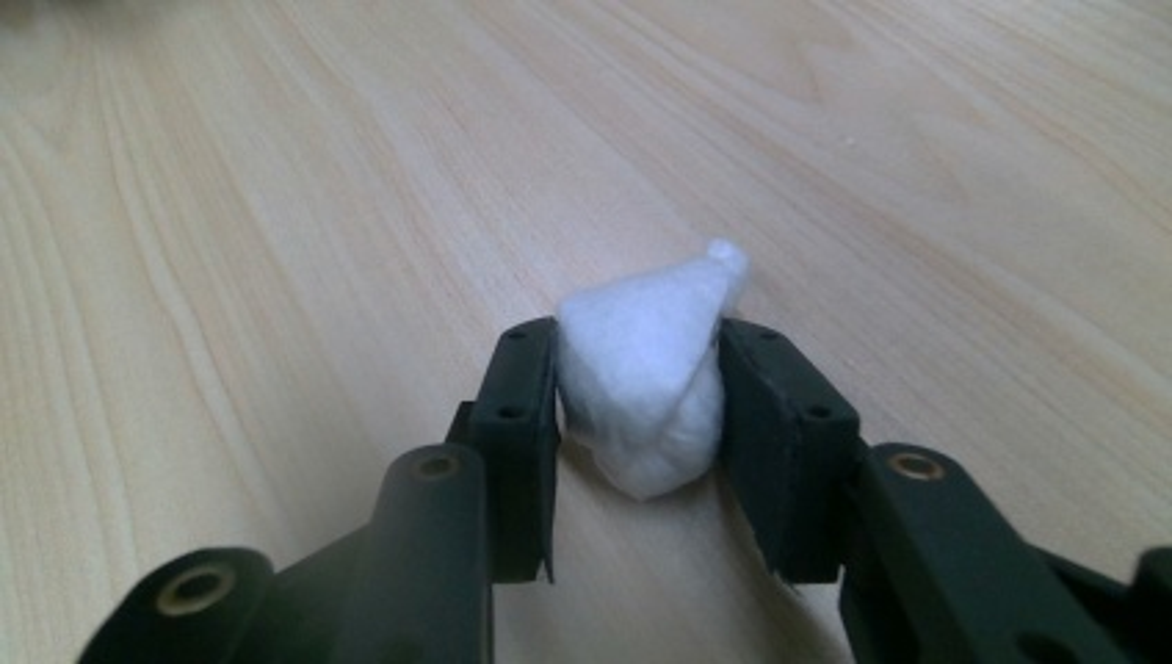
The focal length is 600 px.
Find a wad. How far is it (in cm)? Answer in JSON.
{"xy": [650, 380], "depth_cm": 8.6}
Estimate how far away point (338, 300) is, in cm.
13.7
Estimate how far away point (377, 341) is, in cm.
13.1
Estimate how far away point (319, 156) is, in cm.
16.1
